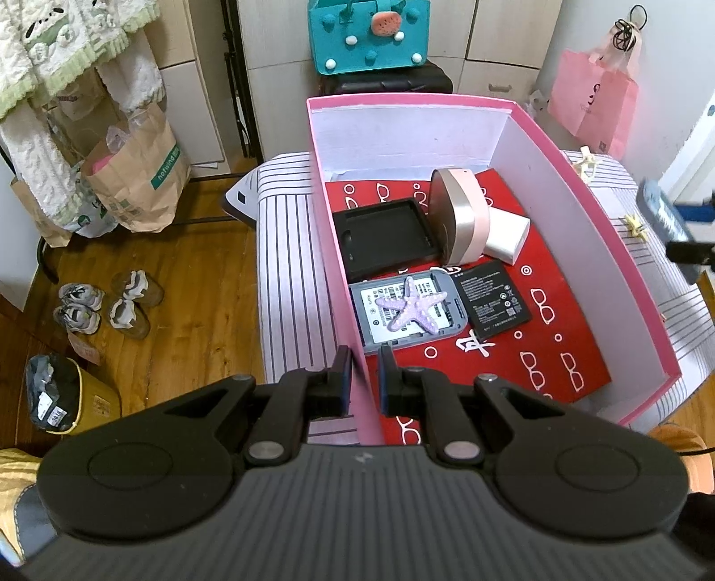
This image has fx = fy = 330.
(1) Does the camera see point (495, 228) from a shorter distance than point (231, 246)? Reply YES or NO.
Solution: YES
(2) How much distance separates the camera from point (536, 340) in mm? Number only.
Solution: 239
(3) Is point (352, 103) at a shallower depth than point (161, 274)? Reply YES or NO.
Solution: YES
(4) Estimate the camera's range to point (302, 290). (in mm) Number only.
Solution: 275
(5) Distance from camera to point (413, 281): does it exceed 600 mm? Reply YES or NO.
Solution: NO
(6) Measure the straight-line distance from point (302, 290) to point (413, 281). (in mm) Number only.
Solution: 91
